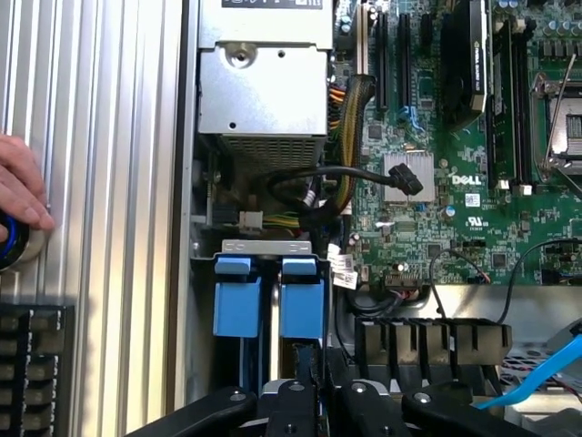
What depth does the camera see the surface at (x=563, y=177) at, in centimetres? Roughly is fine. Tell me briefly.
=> Estimated at 30cm.
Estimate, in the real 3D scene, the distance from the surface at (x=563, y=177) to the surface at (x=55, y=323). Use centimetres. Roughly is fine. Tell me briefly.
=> It comes to 46cm.
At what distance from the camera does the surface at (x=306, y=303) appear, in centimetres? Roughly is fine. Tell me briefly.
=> That's 18cm.
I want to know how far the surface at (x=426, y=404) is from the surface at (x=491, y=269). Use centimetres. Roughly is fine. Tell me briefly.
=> Just about 26cm.
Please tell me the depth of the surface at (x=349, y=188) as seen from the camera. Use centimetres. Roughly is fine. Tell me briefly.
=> It's roughly 24cm from the lens.
